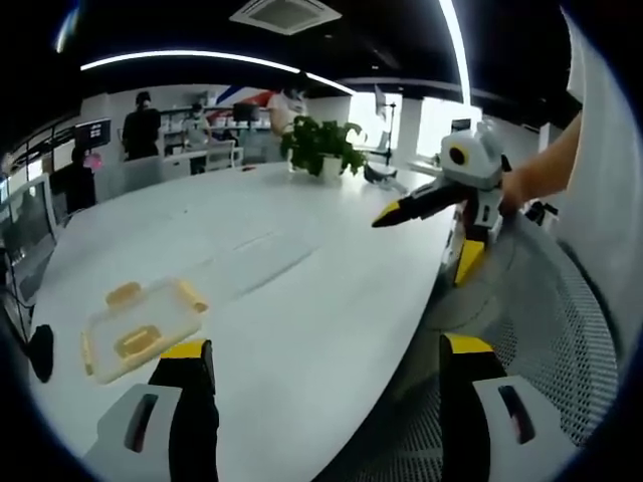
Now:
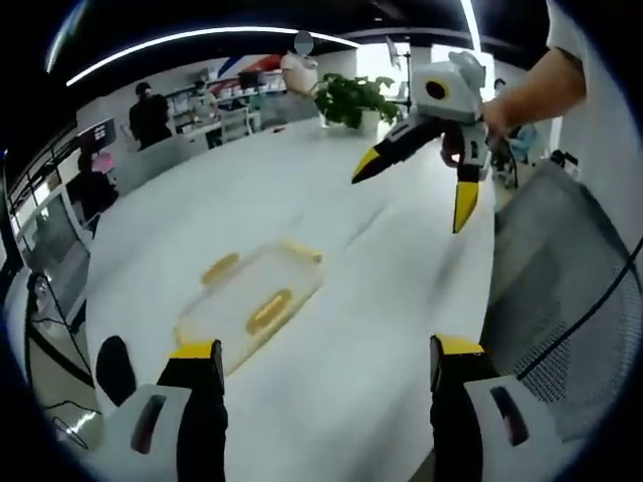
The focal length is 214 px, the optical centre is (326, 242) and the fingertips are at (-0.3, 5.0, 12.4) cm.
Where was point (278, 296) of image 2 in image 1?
[144, 332]
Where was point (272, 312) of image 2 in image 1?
[139, 343]
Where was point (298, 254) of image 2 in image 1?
[186, 298]
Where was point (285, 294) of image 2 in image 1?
[153, 332]
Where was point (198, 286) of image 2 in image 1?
[105, 304]
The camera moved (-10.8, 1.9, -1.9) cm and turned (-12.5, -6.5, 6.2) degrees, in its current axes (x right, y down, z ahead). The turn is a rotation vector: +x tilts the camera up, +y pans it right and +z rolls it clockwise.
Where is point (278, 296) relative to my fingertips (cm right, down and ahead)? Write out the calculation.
In image 1: (144, 332)
Lens distortion: too large to triangulate
Depth ≈ 19.4 cm
Right of the camera ≈ -4.6 cm
Down from the camera ≈ 5.1 cm
From the fingertips = (right, down, depth) − fingertips = (-4.6, 5.1, 19.4) − (-0.3, 5.0, 12.4) = (-4.3, 0.1, 7.0) cm
Between the fingers? no
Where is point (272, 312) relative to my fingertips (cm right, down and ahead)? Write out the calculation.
In image 1: (139, 343)
Lens distortion: too large to triangulate
Depth ≈ 19.1 cm
Right of the camera ≈ -5.2 cm
Down from the camera ≈ 6.7 cm
From the fingertips = (right, down, depth) − fingertips = (-5.2, 6.7, 19.1) − (-0.3, 5.0, 12.4) = (-4.9, 1.7, 6.7) cm
Between the fingers? no
